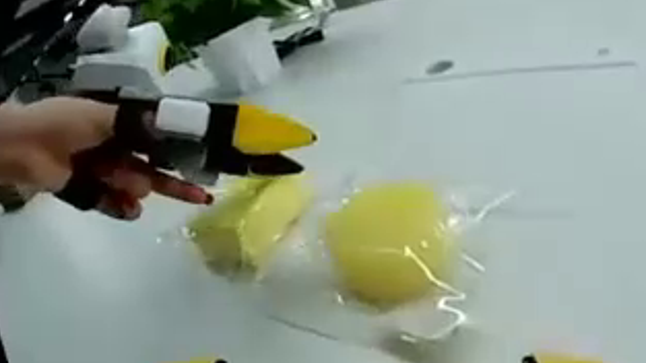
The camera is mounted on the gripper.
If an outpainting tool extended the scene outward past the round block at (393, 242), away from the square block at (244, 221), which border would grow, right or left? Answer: Right
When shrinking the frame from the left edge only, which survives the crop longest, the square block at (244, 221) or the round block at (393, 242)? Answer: The round block
